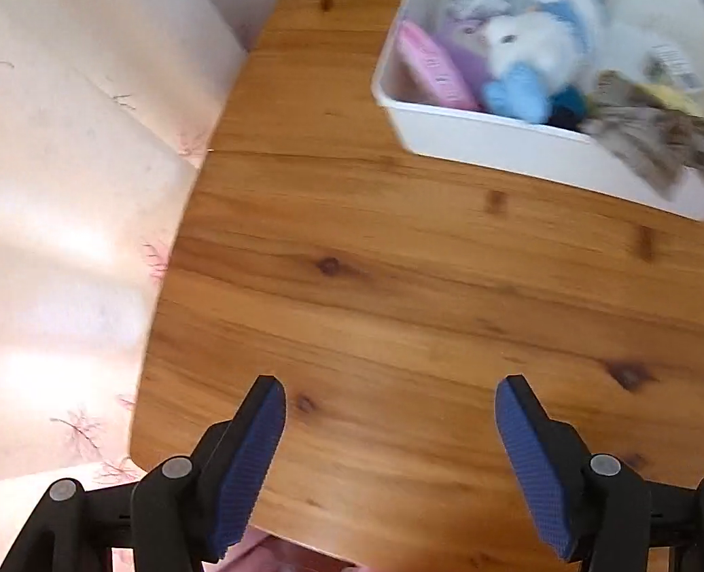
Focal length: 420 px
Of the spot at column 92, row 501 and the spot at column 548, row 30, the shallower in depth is the spot at column 92, row 501.
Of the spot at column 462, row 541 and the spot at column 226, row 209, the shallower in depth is the spot at column 462, row 541.
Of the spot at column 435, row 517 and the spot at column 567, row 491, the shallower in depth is the spot at column 567, row 491.
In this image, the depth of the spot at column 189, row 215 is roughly 16 inches.
